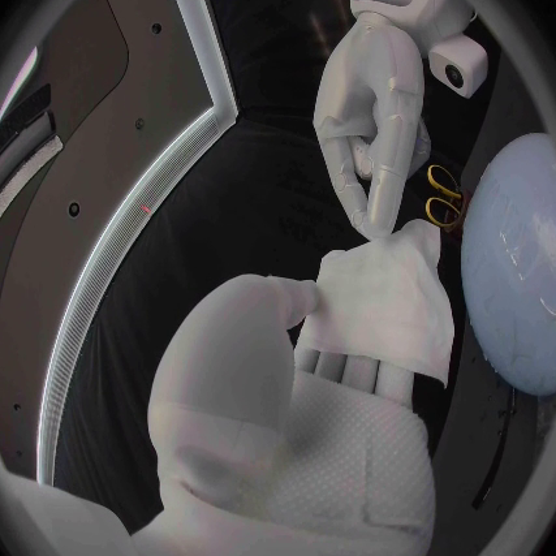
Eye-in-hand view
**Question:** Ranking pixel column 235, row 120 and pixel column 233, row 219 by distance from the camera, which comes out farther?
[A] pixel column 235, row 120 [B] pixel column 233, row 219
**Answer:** [A] pixel column 235, row 120

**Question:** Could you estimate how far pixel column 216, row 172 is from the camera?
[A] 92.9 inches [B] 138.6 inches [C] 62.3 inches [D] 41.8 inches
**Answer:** [D] 41.8 inches

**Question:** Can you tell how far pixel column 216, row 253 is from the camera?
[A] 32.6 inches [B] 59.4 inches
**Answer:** [A] 32.6 inches

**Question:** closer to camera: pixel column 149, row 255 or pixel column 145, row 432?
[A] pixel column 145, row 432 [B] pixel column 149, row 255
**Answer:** [A] pixel column 145, row 432

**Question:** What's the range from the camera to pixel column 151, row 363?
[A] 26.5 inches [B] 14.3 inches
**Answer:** [A] 26.5 inches

